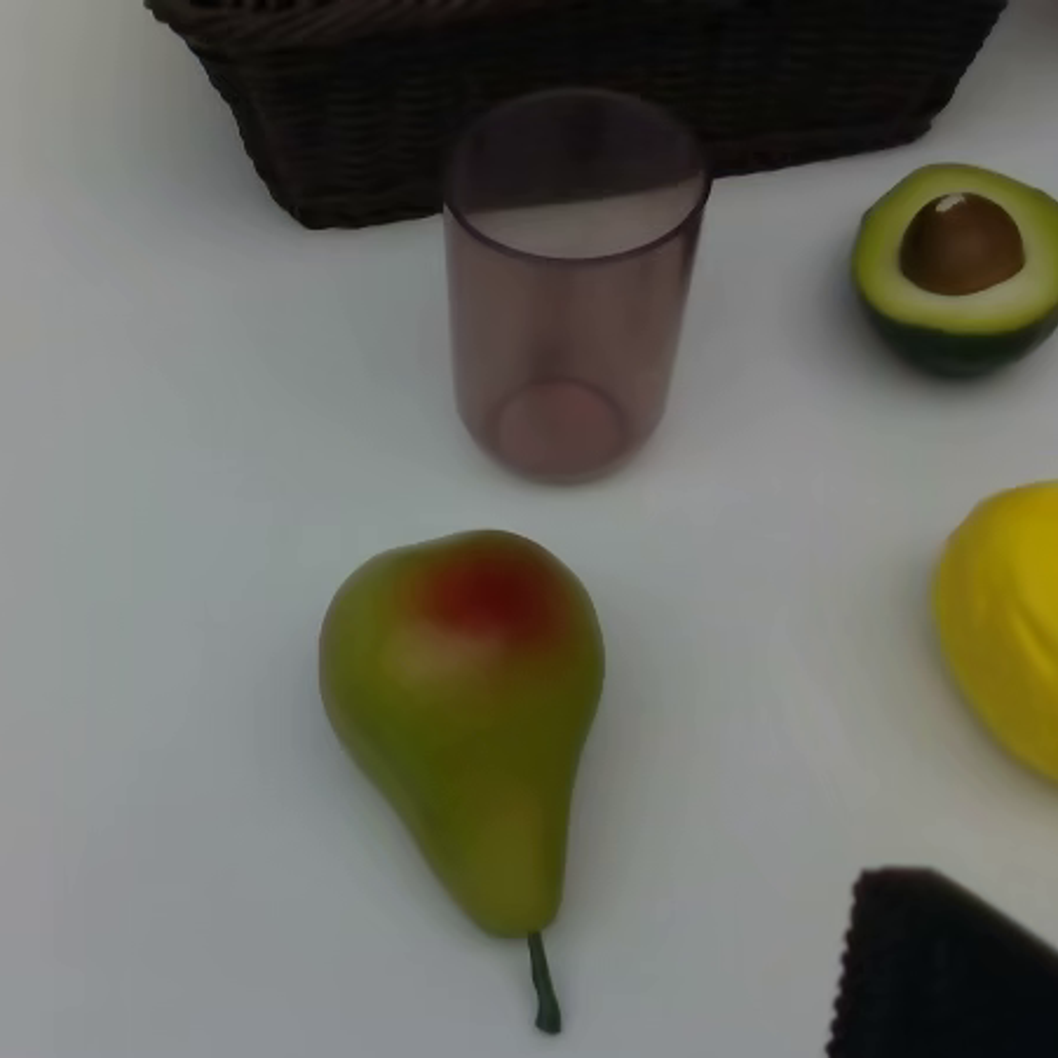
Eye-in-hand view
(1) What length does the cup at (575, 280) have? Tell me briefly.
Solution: Roughly 11.1 centimeters.
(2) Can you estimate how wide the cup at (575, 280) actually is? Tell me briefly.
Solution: Just about 6.6 centimeters.
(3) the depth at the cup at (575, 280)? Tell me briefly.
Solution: I'd estimate 35.3 centimeters.
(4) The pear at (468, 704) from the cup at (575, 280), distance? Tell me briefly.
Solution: Around 10.9 centimeters.
